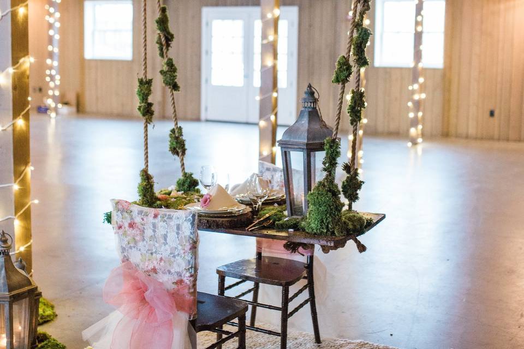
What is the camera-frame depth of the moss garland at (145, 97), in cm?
323.6
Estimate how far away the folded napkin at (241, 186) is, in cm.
309.8
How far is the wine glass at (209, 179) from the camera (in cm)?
304.9
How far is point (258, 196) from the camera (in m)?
2.94
